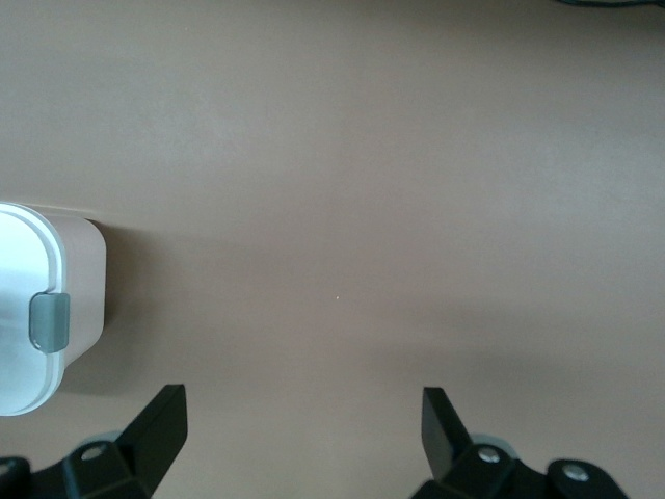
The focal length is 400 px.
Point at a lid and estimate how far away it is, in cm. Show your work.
Pixel: (33, 296)
Opposite edges: (34, 211), (34, 409)
Apparent size = 409 - 211 = 198 px
Physical size: about 22.2 cm
Distance = focal length * physical size / apparent size = 400 * 22.2 / 198 = 44.8 cm
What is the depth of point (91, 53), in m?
0.540
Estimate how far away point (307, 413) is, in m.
0.611
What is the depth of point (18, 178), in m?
0.560
